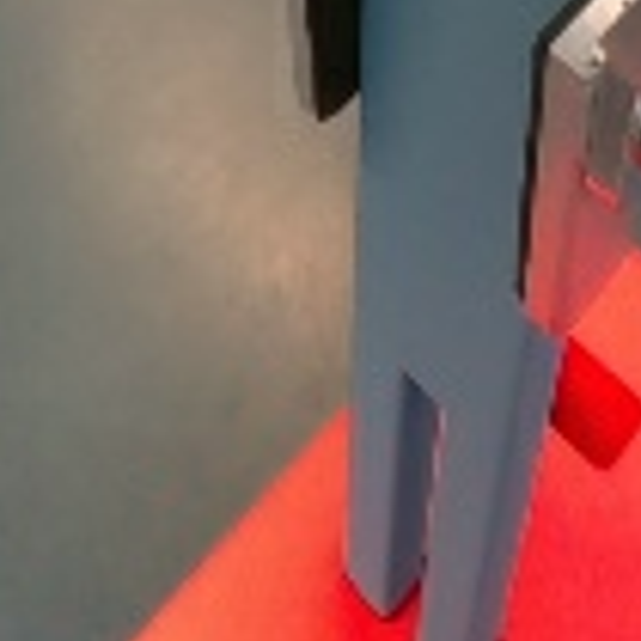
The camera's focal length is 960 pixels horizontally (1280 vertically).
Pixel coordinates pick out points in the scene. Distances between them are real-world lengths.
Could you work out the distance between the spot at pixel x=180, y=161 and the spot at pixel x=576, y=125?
28.7 centimeters.

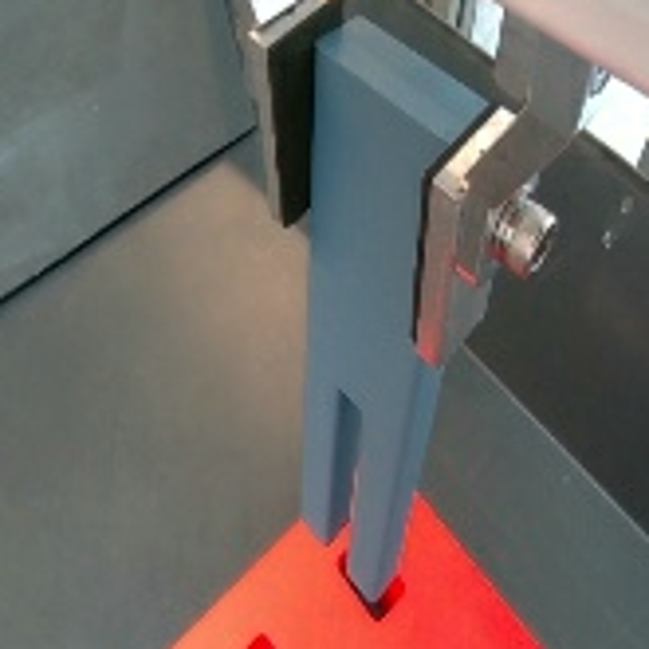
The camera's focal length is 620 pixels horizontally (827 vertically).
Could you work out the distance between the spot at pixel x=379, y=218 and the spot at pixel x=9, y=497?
36.2 centimeters.

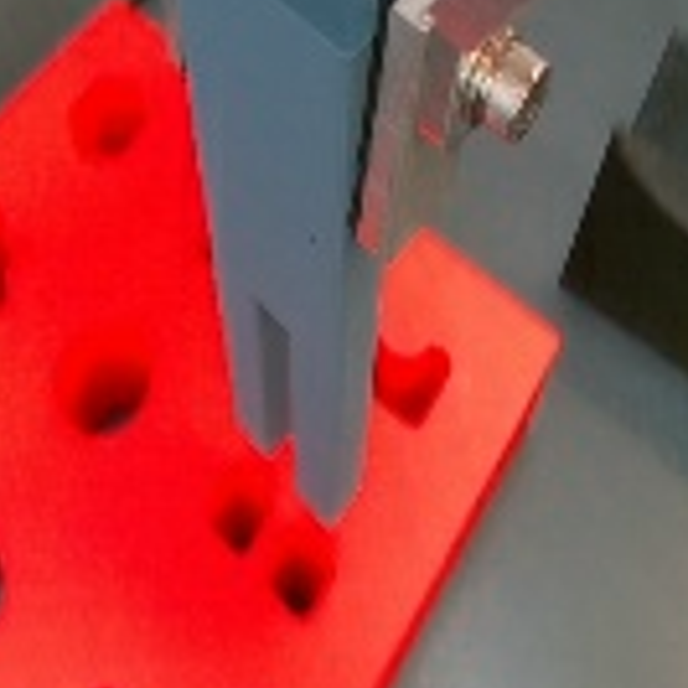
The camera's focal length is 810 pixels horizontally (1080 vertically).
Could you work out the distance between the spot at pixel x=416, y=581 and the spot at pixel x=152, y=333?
11.3 centimeters.

